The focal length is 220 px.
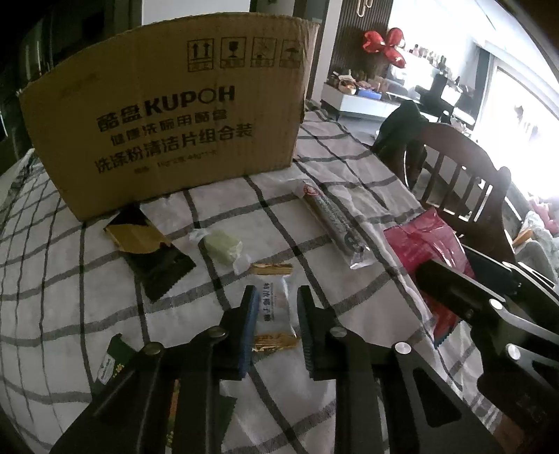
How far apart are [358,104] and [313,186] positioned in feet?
7.258

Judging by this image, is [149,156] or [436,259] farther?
[149,156]

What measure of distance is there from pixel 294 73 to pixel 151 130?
112 mm

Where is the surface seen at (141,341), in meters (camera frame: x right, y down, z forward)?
(-0.085, 0.066, 0.104)

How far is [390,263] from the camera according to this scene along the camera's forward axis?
0.148m

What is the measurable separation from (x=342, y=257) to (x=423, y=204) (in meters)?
0.351

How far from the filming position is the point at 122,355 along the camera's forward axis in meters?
0.087

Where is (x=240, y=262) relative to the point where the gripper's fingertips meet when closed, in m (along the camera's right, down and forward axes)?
(-0.025, -0.018, 0.014)

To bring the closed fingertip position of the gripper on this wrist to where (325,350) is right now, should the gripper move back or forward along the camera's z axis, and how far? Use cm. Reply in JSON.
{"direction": "back", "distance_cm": 5.9}

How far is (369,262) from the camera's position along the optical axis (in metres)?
0.149

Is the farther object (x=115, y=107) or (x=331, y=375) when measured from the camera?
(x=115, y=107)

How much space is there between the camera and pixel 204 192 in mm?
181

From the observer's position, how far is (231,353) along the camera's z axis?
0.069 meters

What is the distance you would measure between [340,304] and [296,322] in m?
0.034

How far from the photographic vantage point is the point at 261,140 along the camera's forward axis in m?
0.170

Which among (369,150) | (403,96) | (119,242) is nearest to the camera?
(119,242)

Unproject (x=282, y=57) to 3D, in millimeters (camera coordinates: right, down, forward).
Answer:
(4, -126, 111)

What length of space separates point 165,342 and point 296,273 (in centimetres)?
9.8

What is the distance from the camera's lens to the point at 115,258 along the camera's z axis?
5.26 inches

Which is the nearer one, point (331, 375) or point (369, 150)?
point (331, 375)

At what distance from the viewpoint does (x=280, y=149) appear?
185mm

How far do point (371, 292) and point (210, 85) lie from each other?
183mm

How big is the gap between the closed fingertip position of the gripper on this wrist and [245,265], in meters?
0.030

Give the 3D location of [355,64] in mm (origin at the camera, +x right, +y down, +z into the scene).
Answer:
(885, -1940, 1702)

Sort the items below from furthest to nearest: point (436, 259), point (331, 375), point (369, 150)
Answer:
point (369, 150) > point (436, 259) > point (331, 375)

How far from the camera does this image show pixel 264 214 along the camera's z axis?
174mm

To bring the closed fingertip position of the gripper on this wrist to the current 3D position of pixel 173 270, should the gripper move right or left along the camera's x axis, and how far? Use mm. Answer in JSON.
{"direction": "left", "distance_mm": 68}
